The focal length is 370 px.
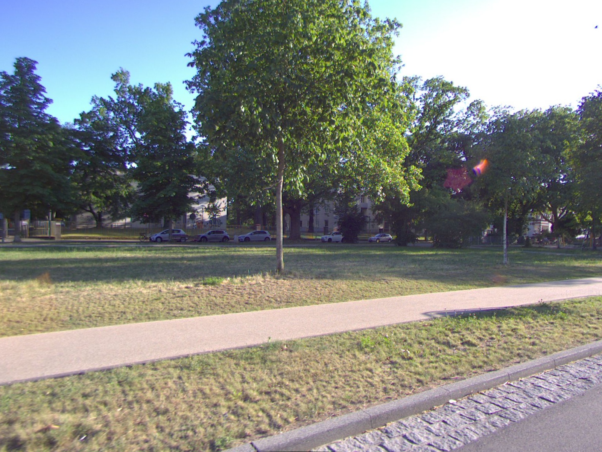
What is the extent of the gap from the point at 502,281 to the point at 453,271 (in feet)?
4.39

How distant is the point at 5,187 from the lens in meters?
22.6

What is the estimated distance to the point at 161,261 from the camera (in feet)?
40.3

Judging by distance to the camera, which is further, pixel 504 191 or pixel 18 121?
pixel 18 121

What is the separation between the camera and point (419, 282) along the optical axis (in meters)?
9.51

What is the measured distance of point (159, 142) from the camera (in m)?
26.4

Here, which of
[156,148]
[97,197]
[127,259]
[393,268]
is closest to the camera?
[393,268]

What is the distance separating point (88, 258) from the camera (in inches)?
510

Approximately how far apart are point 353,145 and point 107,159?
46.0 metres

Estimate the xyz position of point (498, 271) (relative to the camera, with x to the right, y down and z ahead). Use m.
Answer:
(6.51, 1.45, 12.16)

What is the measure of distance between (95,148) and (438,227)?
43828mm

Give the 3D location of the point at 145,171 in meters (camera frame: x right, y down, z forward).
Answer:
(-11.95, -3.98, 28.47)

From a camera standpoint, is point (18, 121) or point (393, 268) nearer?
point (393, 268)

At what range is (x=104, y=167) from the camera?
47.2 meters

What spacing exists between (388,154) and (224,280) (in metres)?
20.8

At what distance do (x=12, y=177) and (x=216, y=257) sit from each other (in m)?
16.7

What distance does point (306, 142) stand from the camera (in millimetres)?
9152

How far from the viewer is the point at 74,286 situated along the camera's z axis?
703 centimetres

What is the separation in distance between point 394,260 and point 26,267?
39.2ft

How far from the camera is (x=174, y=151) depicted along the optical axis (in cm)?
2809

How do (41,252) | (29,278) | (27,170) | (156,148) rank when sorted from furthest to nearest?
1. (156,148)
2. (27,170)
3. (41,252)
4. (29,278)

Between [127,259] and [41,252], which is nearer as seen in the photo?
[127,259]

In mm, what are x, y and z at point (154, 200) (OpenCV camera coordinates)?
(-10938, -1809, 27716)
